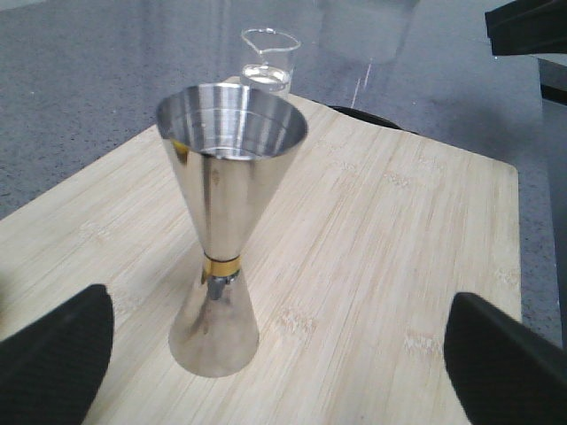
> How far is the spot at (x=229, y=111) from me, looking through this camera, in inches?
6.0 inches
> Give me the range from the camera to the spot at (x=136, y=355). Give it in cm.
19.2 centimeters
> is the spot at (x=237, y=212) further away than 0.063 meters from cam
yes
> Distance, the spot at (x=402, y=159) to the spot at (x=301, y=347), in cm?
20.3 centimeters
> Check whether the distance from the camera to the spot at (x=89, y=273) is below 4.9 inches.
no
